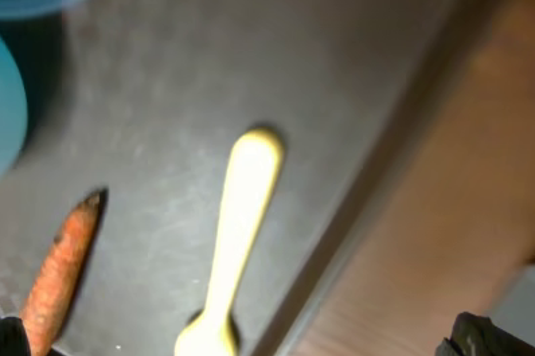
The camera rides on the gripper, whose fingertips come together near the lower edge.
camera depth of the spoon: 222 mm
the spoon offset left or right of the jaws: right: 1 mm
